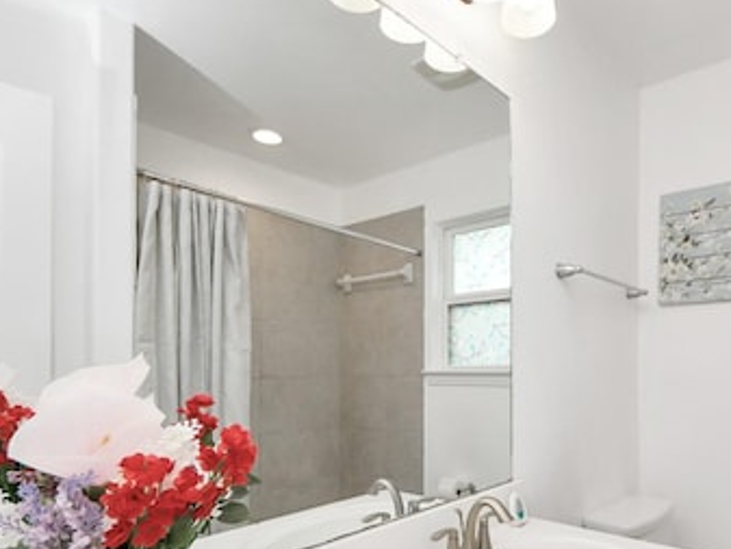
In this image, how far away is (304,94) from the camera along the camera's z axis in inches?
44.0

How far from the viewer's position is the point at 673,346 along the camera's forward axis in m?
1.85

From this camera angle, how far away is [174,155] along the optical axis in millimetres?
887

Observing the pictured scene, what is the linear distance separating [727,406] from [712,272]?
1.70ft

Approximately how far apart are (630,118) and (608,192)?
0.42 m

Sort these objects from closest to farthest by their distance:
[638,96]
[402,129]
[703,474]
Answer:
[402,129]
[703,474]
[638,96]

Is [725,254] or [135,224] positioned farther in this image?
[725,254]

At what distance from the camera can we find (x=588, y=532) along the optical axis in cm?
109

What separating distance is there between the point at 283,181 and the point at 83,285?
0.39 m

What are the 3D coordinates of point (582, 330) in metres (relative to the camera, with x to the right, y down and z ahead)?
(0.74, 0.19, 1.64)

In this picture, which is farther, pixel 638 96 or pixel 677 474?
pixel 638 96

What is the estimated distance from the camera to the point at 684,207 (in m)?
1.90

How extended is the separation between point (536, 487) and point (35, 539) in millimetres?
1273

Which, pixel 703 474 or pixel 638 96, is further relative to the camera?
pixel 638 96

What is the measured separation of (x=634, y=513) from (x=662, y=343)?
2.28 feet

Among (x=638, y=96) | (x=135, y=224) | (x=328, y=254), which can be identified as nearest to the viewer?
(x=135, y=224)

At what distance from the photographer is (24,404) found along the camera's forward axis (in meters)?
0.63

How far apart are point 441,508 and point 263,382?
0.53 metres

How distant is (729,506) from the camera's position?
63.3 inches

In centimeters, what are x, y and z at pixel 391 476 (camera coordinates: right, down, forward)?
(6, 44, 107)

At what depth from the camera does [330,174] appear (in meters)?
1.10

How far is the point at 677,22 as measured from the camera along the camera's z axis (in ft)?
5.77

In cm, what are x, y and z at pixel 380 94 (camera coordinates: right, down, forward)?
(5, -39, 125)
